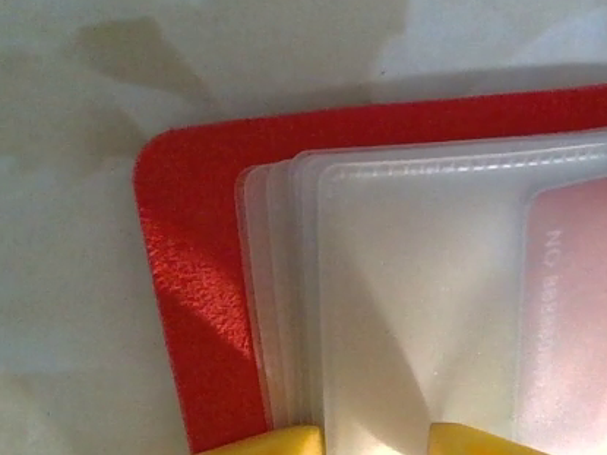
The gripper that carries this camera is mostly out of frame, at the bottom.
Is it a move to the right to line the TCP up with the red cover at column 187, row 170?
No.
